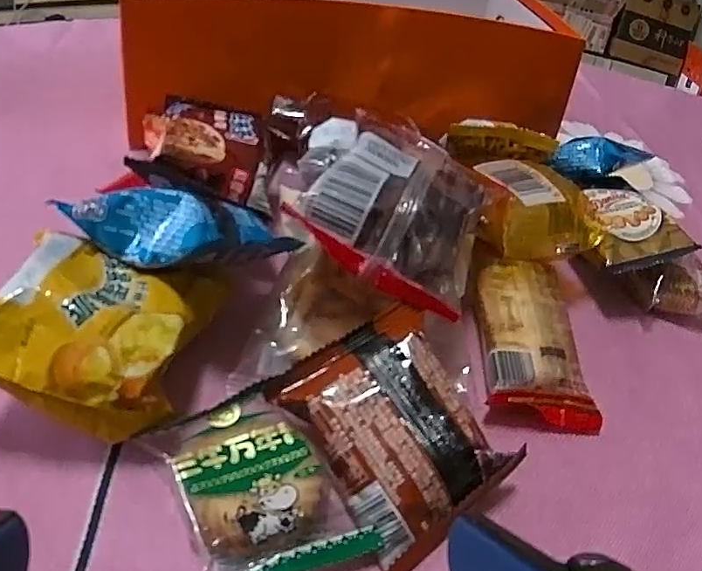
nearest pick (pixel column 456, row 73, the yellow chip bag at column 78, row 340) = the yellow chip bag at column 78, row 340
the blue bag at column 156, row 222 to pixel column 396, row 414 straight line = 11.6 cm
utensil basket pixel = not in the image
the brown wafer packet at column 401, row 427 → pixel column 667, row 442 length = 14.0 cm
